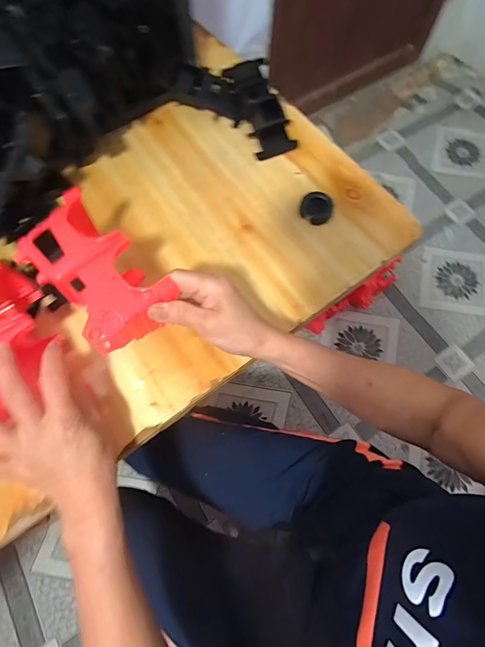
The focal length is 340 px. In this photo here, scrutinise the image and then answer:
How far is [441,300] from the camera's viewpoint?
3.342 feet

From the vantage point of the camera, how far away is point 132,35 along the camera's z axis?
423mm

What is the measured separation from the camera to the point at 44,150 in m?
0.399

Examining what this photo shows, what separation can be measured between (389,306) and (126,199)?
0.818 m

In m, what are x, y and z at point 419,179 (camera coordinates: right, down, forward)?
(0.603, -0.492, 1.160)

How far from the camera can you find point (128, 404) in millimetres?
383

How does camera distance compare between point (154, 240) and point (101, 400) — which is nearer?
point (101, 400)

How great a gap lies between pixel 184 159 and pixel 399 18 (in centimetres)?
119.1

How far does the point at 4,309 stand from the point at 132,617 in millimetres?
336

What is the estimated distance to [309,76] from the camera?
1141 millimetres

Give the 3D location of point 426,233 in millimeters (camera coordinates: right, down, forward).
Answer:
(586, -286, 1087)

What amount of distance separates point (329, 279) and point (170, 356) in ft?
0.734

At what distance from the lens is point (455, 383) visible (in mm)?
933

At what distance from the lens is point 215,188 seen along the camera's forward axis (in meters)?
0.490

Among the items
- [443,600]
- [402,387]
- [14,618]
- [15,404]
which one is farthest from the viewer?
[14,618]

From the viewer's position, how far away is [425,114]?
1.242m

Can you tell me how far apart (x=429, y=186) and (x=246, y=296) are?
1064 millimetres

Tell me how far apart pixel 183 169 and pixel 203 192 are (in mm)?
53

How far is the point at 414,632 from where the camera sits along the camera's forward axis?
0.189 m

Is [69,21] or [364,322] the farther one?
[364,322]

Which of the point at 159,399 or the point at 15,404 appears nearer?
the point at 15,404

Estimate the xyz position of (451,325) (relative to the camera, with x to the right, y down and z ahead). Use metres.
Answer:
(0.605, 0.007, 0.986)

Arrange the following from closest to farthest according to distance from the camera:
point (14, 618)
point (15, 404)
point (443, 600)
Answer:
point (443, 600), point (15, 404), point (14, 618)
